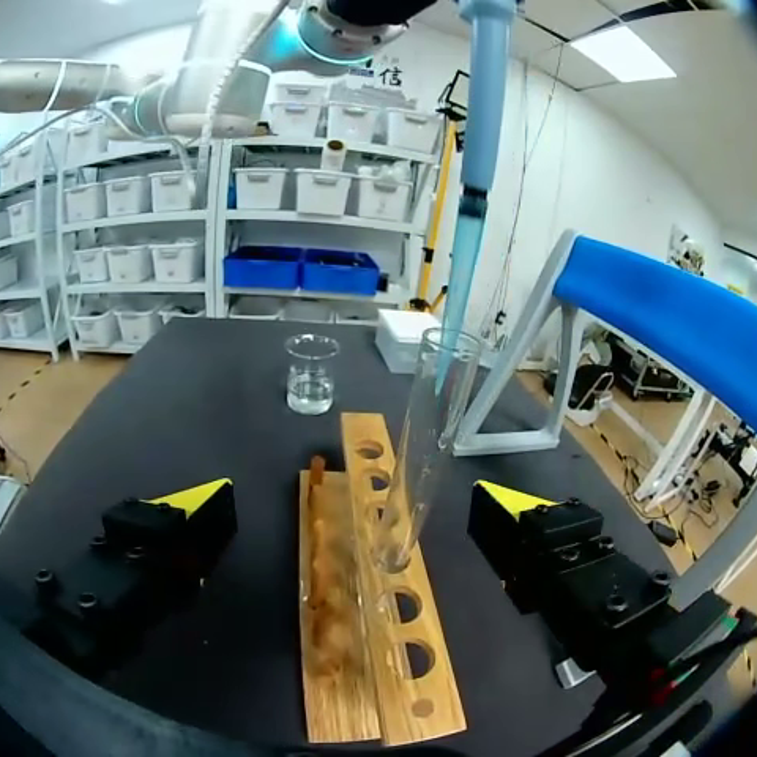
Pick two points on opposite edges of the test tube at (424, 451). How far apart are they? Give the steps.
Physical size ≈ 2.0 cm
Edges: (398, 445), (449, 457)
Size in pixels = √((449 - 398)² + (457 - 445)²) = 52 px
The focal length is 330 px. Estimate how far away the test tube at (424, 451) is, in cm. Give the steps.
Depth = focal length · physical size / size in pixels = 330 · 2.0 / 52 = 12.7 cm
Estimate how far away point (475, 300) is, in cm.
245.9
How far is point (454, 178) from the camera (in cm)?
198.4
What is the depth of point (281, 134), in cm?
144.8
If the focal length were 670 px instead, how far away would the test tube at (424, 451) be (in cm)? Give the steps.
Depth = focal length · physical size / size in pixels = 670 · 2.0 / 52 = 25.8 cm
